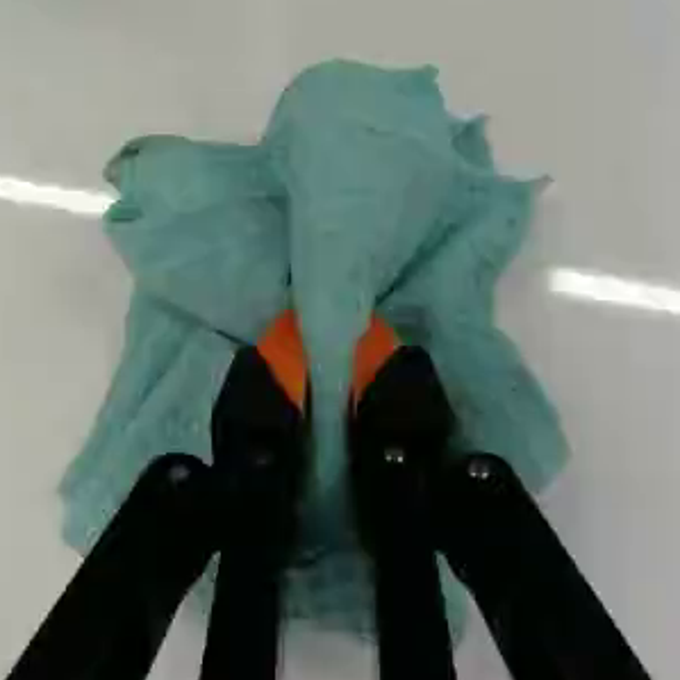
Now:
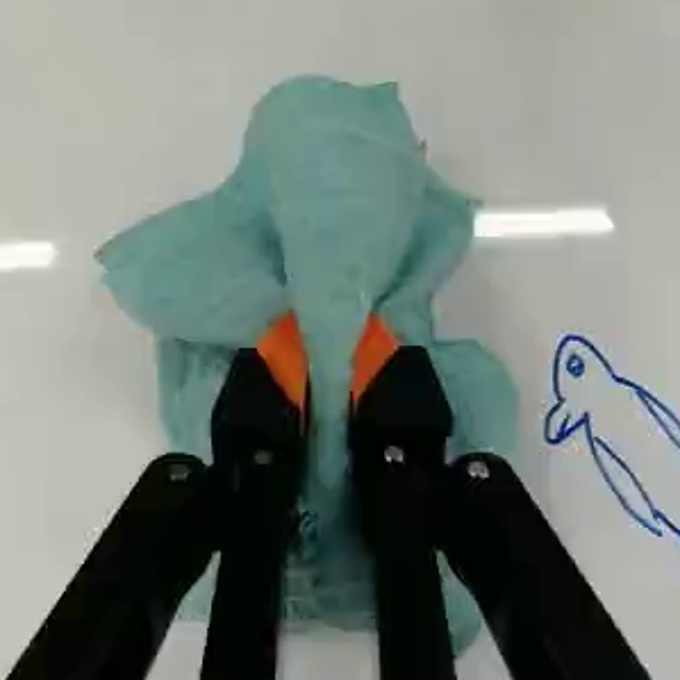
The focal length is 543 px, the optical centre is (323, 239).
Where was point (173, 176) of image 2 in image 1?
[555, 156]
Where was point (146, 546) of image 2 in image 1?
on the gripper
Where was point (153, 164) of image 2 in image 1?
[532, 139]
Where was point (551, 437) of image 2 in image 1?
out of view
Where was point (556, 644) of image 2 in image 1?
on the gripper
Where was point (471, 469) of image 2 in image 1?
on the gripper
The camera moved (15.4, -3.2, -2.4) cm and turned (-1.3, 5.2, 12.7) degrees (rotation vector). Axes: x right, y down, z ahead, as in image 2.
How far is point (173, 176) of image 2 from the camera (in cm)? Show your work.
Match in image 1: (555, 156)
Lens distortion: small
With the camera's turn undone = (555, 156) rotated by (1.3, -5.2, -12.7) degrees = (476, 104)
Parallax in x = 476 - 173 = 303 px
Pixels from centre = 476 - 323 = 153 px
Depth = (focal length * move right - pixels from centre * move ahead) / parallax = (543 * 15.4 - 153 * (-2.4)) / 303 = (8362.2 - (-367.2)) / 303 = 8729.4 / 303 = 28.8 cm
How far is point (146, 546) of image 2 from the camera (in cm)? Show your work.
Match in image 1: it moves with the camera, so can't triangulate
Depth ≈ 10.7 cm
